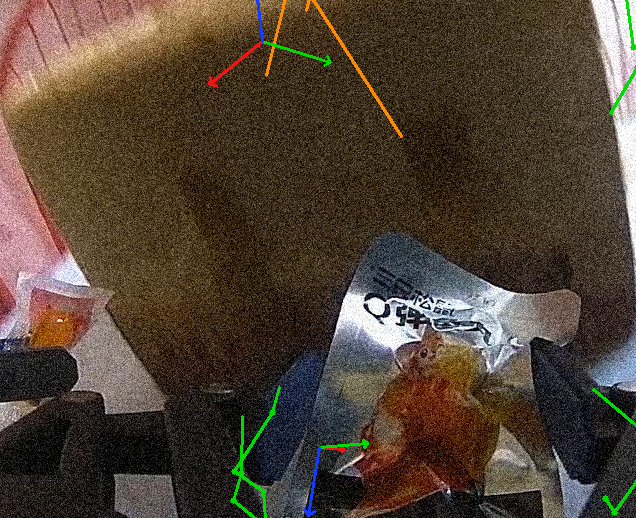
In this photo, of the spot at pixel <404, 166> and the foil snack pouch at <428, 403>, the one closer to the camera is the foil snack pouch at <428, 403>.
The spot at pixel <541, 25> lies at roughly 22 centimeters from the camera.
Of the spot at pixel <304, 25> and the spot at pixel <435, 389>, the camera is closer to the spot at pixel <435, 389>.
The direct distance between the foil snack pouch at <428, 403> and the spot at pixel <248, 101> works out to 17 centimeters.
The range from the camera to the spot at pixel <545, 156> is 25 centimeters.
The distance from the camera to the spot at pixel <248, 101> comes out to 26 centimeters.
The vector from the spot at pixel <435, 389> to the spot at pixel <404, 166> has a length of 15 centimeters.
